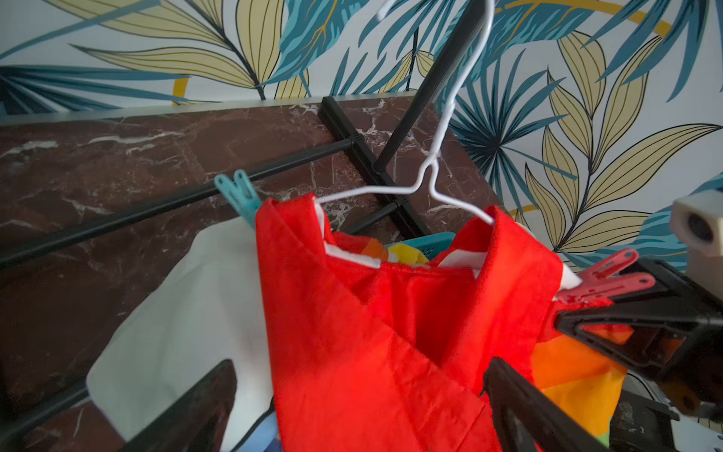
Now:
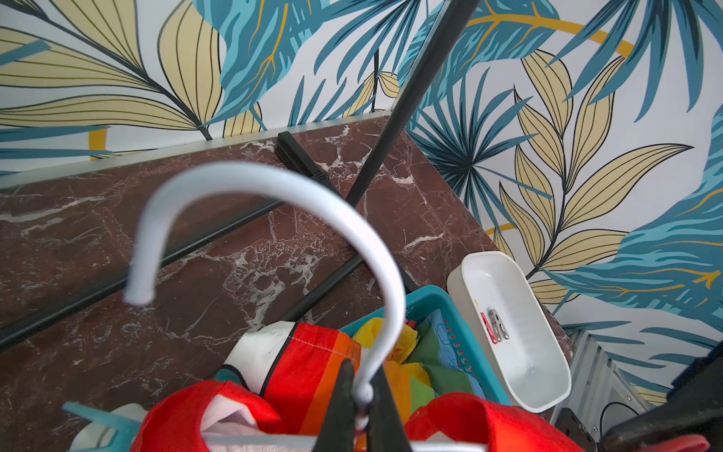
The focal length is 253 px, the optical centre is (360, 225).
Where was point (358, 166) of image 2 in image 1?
[390, 135]
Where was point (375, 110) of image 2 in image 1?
[409, 89]
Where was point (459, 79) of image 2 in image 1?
[494, 61]
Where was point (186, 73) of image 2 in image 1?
[253, 34]
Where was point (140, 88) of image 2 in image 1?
[217, 45]
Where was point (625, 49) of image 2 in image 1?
[663, 28]
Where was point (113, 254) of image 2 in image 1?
[189, 177]
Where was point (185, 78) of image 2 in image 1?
[253, 39]
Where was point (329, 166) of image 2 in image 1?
[364, 132]
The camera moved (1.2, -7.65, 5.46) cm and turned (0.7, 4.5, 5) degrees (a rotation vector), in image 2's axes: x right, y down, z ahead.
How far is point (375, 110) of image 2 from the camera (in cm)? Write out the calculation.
Same point in image 1: (409, 89)
Lens distortion: small, but non-square pixels can throw off triangulation
Estimated depth ≈ 74.2 cm
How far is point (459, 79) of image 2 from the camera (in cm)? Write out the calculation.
Same point in image 1: (494, 61)
Lens distortion: small, but non-square pixels can throw off triangulation
Estimated depth ≈ 63.6 cm
